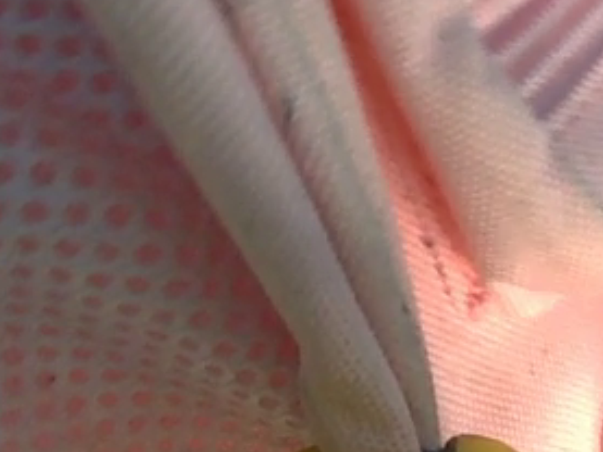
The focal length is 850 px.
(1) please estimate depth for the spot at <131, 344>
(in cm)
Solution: ~9.8 cm.
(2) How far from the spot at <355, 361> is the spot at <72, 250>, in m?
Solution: ~0.034 m.
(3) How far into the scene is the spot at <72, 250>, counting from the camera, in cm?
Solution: ~9.4 cm.
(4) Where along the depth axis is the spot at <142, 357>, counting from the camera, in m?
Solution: ~0.098 m.
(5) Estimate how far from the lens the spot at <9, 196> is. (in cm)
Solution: ~9.2 cm.
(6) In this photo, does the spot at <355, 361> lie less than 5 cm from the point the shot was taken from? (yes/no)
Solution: No.
